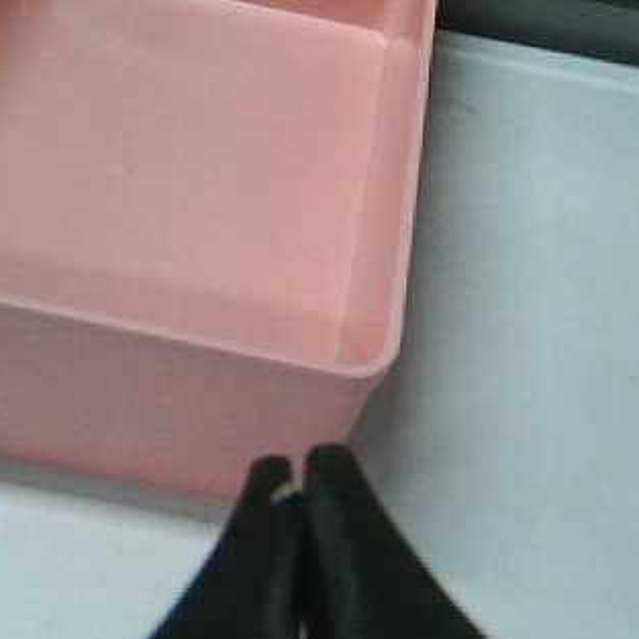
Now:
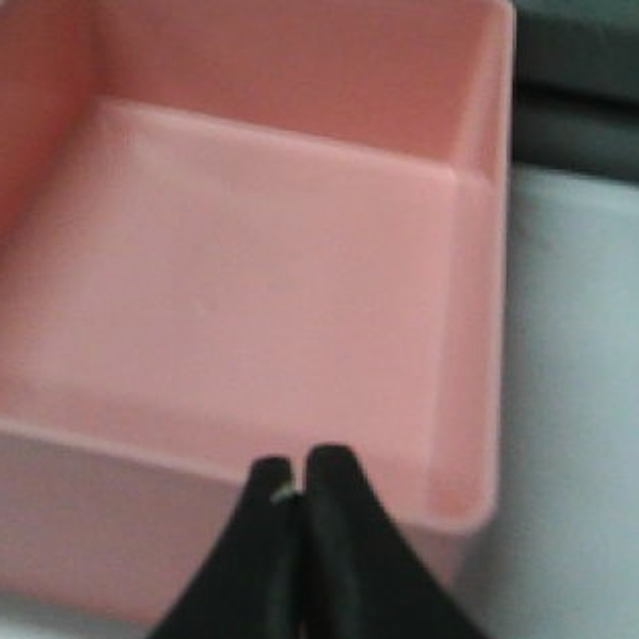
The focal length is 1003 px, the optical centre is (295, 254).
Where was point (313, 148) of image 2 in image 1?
[240, 13]
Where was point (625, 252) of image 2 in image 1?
[551, 123]
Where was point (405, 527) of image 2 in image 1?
[308, 372]
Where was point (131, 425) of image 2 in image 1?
[47, 287]
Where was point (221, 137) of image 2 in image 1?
[145, 1]
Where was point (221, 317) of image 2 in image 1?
[141, 182]
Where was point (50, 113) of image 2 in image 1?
out of view
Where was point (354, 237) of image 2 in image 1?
[280, 105]
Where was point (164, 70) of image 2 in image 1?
out of view
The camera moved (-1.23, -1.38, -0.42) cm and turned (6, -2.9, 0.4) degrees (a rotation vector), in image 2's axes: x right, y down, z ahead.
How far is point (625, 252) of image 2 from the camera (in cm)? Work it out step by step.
In image 1: (551, 123)
Lens distortion: small
Corrected for the turn = (551, 123) rotated by (-6, 2.9, -0.4) degrees = (603, 226)
Parallax in y = 226 - 252 = -26 px
Pixels from centre = 226 - 254 = -28 px
Depth = (focal length · move down - pixels from centre · move ahead) / parallax = (1003 · (-1.38) - (-28) · (-0.42)) / (-26) = (-1384.14 - 11.76) / (-26) = -1395.9 / (-26) = 53.7 cm
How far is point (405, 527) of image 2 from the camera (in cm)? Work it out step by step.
In image 1: (308, 372)
Lens distortion: small
Corrected for the turn = (308, 372) rotated by (-6, 2.9, -0.4) degrees = (361, 480)
Parallax in y = 480 - 527 = -47 px
Pixels from centre = 480 - 254 = 226 px
Depth = (focal length · move down - pixels from centre · move ahead) / parallax = (1003 · (-1.38) - 226 · (-0.42)) / (-47) = (-1384.14 - (-94.92)) / (-47) = -1289.22 / (-47) = 27.4 cm
